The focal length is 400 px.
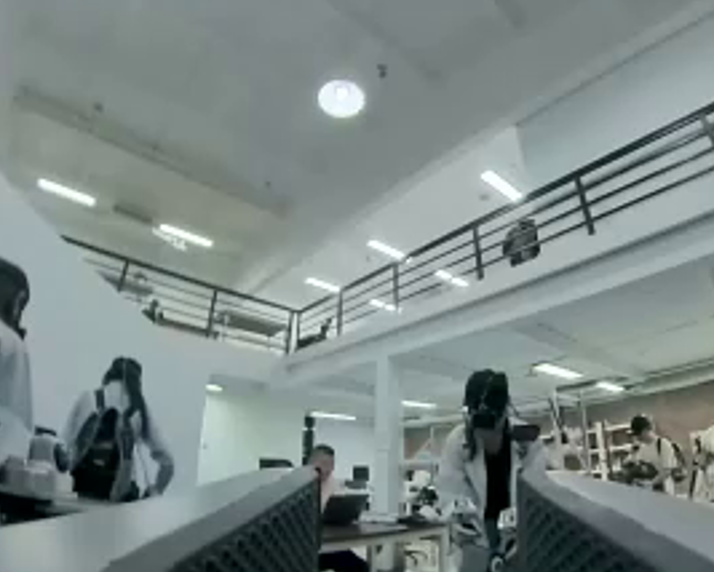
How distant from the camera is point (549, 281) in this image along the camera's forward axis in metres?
3.29

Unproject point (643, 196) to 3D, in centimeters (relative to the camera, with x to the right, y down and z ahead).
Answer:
(240.4, -75.5, 285.7)

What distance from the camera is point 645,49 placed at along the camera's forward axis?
3.15m

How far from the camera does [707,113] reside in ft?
8.17

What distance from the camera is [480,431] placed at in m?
1.52

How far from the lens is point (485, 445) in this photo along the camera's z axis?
5.045ft

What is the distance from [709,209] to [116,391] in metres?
3.98

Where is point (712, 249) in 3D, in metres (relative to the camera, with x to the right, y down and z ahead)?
(2.506, -0.242, 2.215)

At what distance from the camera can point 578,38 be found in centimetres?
356.7

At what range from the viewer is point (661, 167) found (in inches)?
109.96

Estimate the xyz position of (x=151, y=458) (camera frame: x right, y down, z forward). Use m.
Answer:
(-1.129, 0.931, 2.023)

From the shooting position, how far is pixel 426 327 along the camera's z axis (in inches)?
173.30

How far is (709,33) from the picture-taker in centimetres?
256.6
